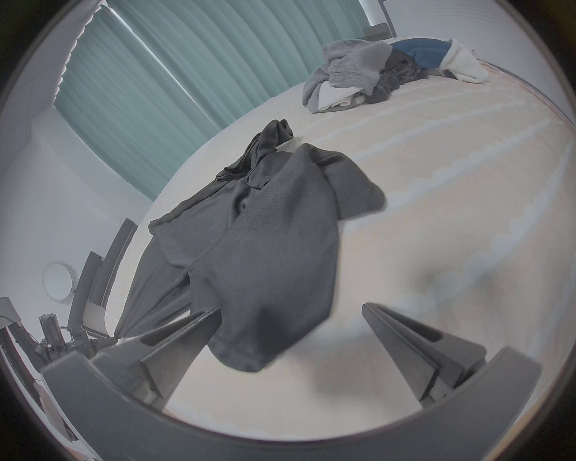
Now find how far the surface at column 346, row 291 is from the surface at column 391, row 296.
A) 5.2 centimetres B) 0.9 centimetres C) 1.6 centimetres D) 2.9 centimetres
D) 2.9 centimetres
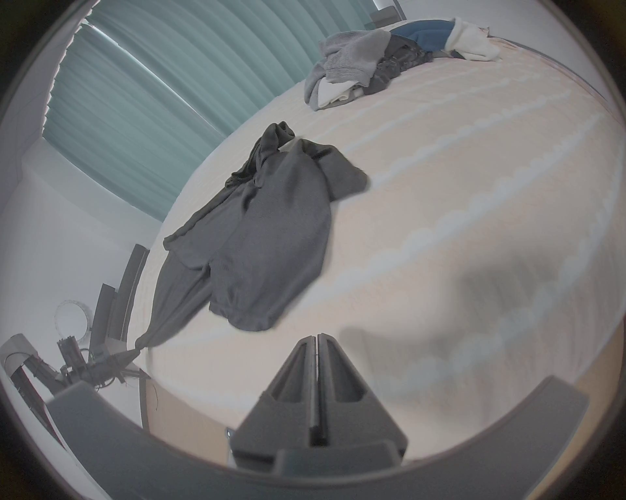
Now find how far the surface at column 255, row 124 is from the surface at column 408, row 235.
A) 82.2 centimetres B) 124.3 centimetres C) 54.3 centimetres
A) 82.2 centimetres
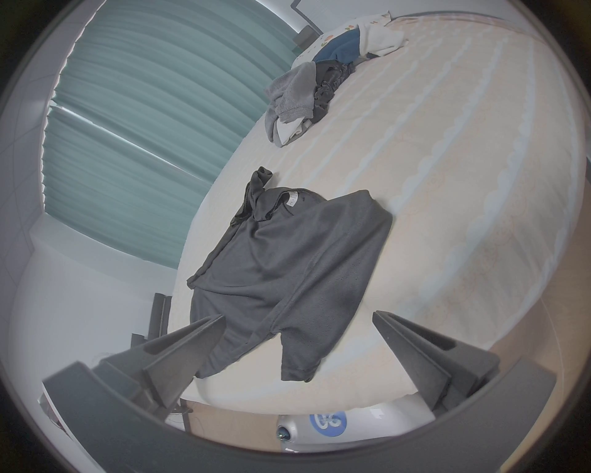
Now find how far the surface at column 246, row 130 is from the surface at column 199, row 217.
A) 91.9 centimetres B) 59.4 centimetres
A) 91.9 centimetres
